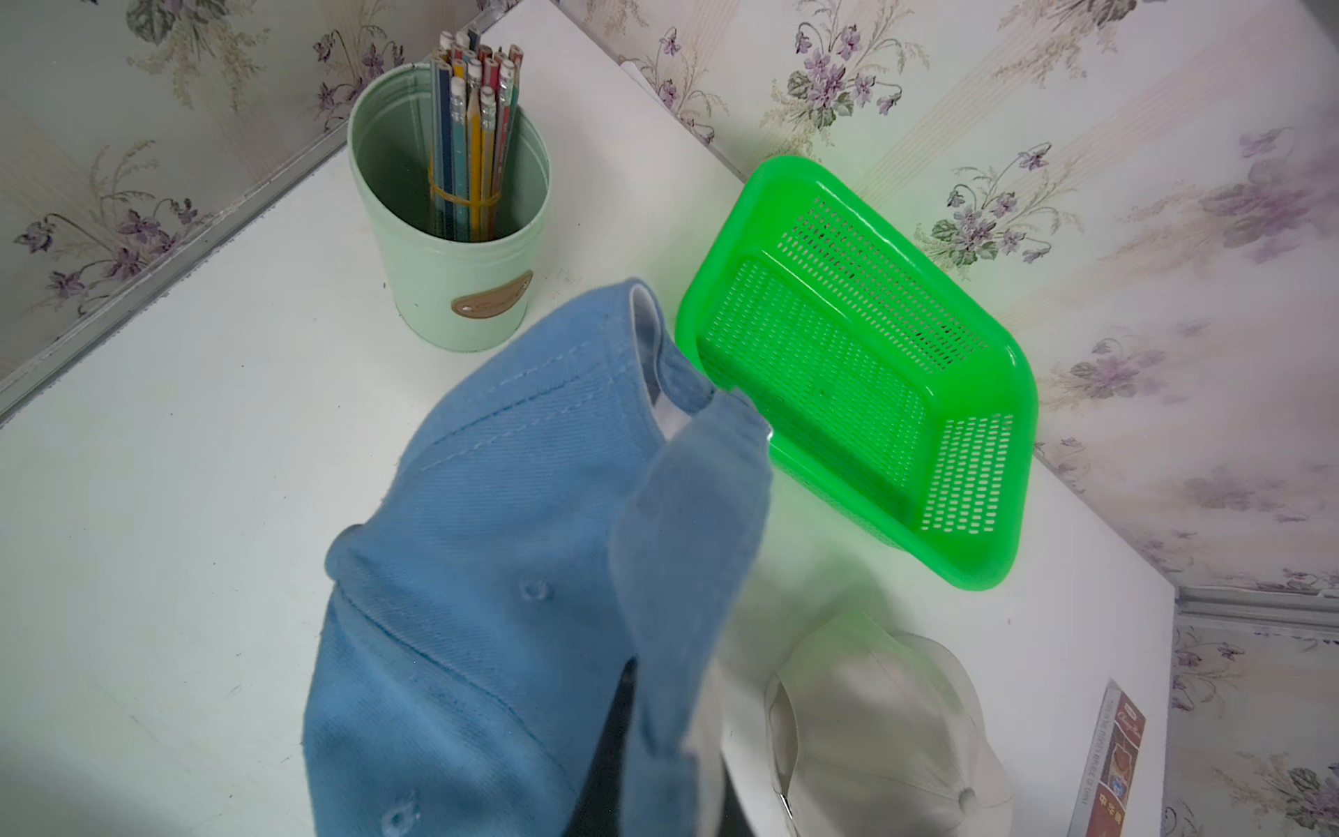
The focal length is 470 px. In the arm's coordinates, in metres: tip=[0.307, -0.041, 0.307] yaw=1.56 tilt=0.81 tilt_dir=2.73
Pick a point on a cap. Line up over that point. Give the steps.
Cap: at (886, 762)
Going straight down, the gripper lands at: (515, 582)
Offset right in the picture ≈ 0.253 m
Offset up in the picture ≈ -0.115 m
Picture right, in the arm's axes = (cos(yaw), sin(yaw)) = (cos(1.56), sin(1.56)) = (0.011, 1.000)
Picture up, in the arm's axes = (-sin(yaw), cos(yaw)) = (-1.000, 0.011)
Move = offset right × picture right + offset up × picture up = 0.253 × (0.011, 1.000) + (-0.115) × (-1.000, 0.011) = (0.118, 0.252) m
Goal = tip + move = (0.307, -0.041) + (0.118, 0.252) = (0.425, 0.211) m
Distance to move = √(0.118² + 0.252²) = 0.278 m
Lined up before moving (within 0.02 m)? 0.278 ≥ 0.02, so no
